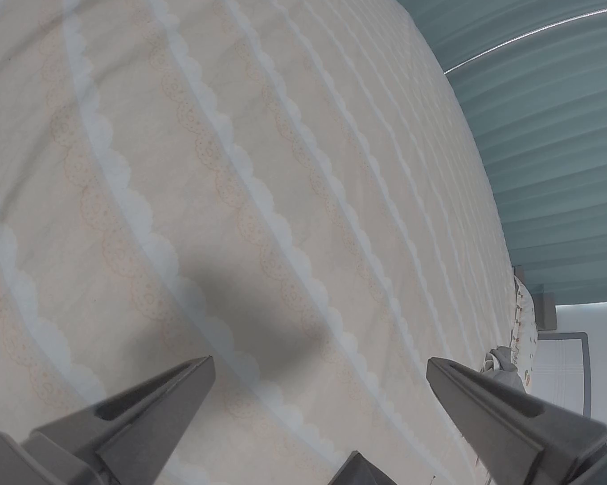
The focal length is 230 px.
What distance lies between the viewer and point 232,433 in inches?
4.74

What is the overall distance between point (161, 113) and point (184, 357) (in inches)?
5.99

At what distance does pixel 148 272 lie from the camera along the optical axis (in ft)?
0.375

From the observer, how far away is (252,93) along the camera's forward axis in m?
0.172

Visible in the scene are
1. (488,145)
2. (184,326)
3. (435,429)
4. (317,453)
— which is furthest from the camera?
(488,145)

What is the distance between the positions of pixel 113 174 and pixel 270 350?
0.146m

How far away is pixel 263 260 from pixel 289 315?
0.144 ft

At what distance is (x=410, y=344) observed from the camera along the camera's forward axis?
247 millimetres

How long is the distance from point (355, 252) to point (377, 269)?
0.036 meters

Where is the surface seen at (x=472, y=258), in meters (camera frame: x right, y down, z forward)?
(0.387, 0.033, 0.452)

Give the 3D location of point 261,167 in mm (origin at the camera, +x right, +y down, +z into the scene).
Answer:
(-31, -56, 167)

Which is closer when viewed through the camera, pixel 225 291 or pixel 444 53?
pixel 225 291

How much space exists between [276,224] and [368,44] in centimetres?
40.3

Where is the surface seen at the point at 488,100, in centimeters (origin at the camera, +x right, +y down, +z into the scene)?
(100.1, -80.1, 92.6)

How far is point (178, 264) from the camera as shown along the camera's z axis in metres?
0.125

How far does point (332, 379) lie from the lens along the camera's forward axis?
173 millimetres

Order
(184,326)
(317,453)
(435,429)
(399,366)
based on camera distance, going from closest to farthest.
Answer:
(184,326)
(317,453)
(399,366)
(435,429)

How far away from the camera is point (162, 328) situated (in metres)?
0.113

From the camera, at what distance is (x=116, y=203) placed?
0.356 ft

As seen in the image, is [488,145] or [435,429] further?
[488,145]

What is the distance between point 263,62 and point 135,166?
0.151 m

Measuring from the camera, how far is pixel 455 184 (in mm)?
454

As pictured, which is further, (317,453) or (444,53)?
(444,53)
